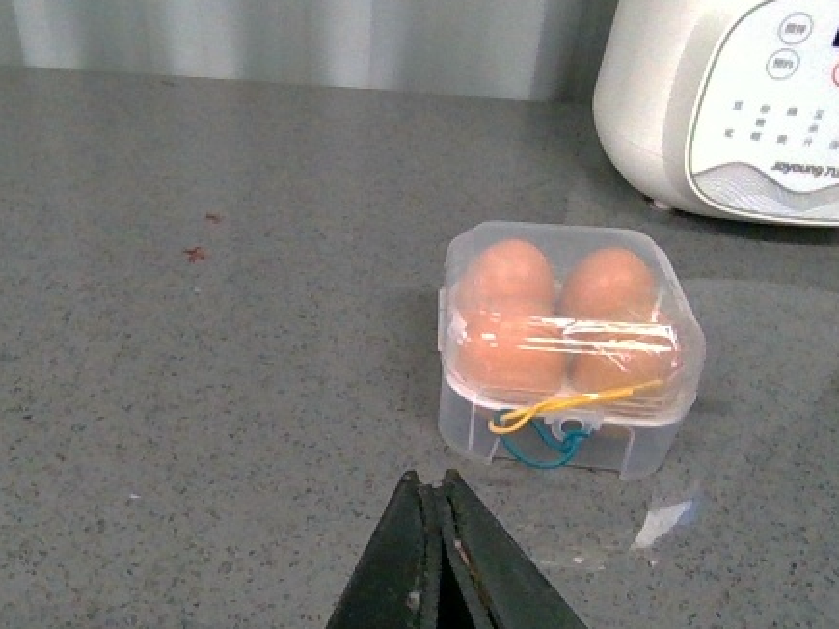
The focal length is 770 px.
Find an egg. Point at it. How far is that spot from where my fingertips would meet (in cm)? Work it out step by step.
Where the fingertips would meet: pixel (417, 500), depth ≈ 10.2 cm
Egg: pixel (610, 286), depth ≈ 31.4 cm
Ahead = object depth - fingertip depth = 31.4 - 10.2 = 21.2 cm
Right of the fingertips ≈ 9.7 cm
Down from the fingertips ≈ -4.2 cm
Straight-line distance = sqrt(ahead^2 + right^2 + down^2) = sqrt(21.2^2 + 9.7^2 + (-4.2)^2) = 23.7 cm
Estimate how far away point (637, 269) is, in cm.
31.8
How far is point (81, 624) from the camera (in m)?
0.24
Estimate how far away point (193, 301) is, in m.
0.40
